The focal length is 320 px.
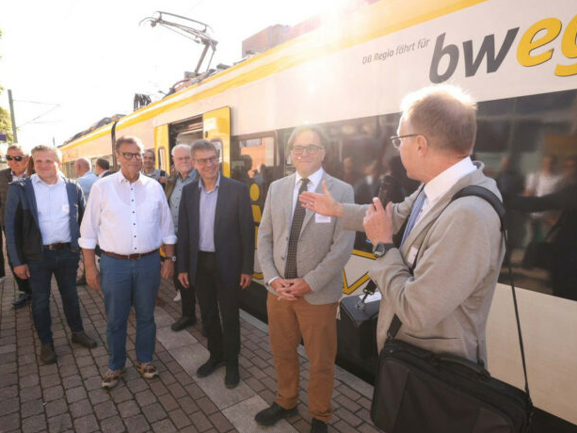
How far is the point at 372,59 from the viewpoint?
2.47m

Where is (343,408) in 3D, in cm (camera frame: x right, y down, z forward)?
(43, 151, 253)

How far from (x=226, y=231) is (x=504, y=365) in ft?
7.13

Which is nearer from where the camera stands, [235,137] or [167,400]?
[167,400]

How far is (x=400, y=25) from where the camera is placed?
7.53 ft

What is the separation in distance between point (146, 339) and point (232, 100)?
2.84 meters

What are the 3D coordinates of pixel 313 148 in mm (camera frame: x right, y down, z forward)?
(163, -438, 2072)

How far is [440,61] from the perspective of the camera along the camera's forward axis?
208 centimetres

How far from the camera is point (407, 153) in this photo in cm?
124

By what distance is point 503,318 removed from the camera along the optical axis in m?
1.92

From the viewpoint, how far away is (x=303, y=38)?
3.07 m

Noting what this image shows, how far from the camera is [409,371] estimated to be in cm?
117

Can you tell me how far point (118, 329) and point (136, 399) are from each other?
583 millimetres

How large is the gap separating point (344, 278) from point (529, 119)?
170cm

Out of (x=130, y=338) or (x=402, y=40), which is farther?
(x=130, y=338)

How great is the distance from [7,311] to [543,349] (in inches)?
228

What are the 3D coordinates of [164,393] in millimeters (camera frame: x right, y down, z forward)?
(-1039, 1484, 2712)

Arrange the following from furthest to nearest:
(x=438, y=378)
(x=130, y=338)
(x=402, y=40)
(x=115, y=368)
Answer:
(x=130, y=338)
(x=115, y=368)
(x=402, y=40)
(x=438, y=378)

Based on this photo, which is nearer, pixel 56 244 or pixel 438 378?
pixel 438 378

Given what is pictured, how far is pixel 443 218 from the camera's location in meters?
1.08

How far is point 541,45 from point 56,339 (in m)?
4.91

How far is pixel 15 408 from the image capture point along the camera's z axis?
2.54m

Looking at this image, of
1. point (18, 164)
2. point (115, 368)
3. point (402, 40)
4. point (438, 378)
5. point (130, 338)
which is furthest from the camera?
point (18, 164)
